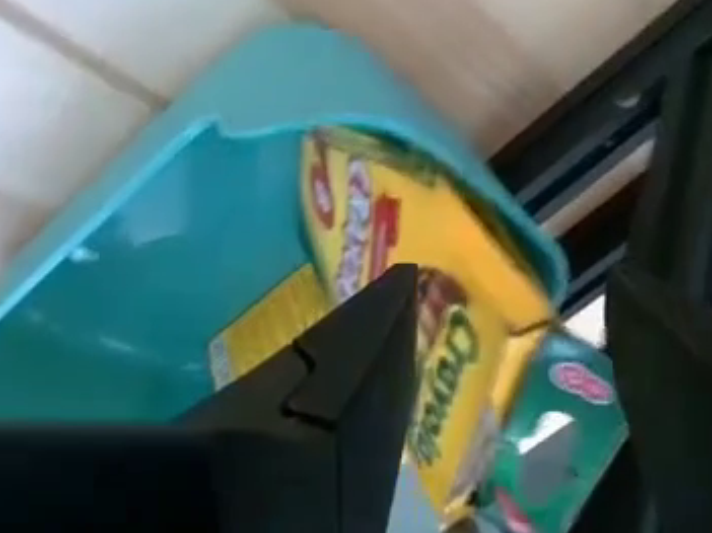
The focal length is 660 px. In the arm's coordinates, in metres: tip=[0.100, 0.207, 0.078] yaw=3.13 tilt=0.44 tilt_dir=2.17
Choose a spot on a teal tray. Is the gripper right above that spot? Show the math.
Teal tray: at (149, 276)
Where the gripper would land: (454, 151)
Offset right in the image ≈ -0.085 m
Offset up in the image ≈ -0.075 m
Image right, in the arm's axes = (cos(yaw), sin(yaw)) = (cos(3.13), sin(3.13)) = (-1.000, 0.012)
Image up, in the arm's axes = (-sin(yaw), cos(yaw)) = (-0.012, -1.000)
Move = offset right · image right + offset up · image up = -0.085 · (-1.000, 0.012) + (-0.075) · (-0.012, -1.000) = (0.086, 0.074) m
Target = tip + move = (0.100, 0.207) + (0.086, 0.074) = (0.186, 0.281) m
Distance to move = √(0.086² + 0.074²) = 0.113 m
Lined up (within 0.02 m)? 0.113 ≥ 0.02, so no
